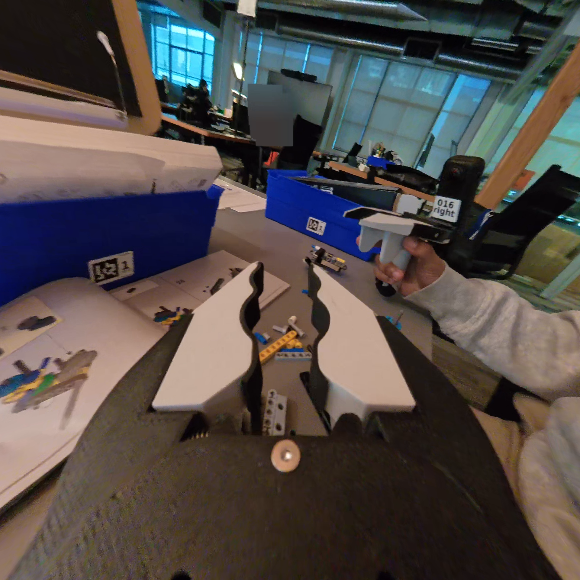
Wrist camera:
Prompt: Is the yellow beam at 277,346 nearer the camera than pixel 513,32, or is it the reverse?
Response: the yellow beam at 277,346

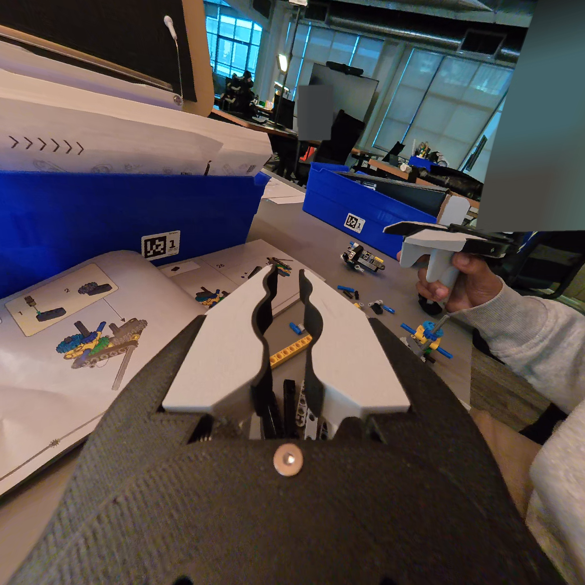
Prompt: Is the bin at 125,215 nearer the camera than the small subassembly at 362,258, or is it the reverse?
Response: the bin

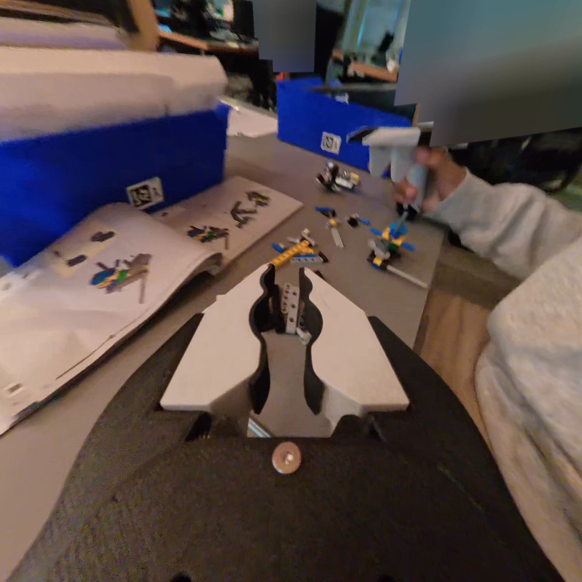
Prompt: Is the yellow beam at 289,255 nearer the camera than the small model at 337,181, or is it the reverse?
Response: the yellow beam

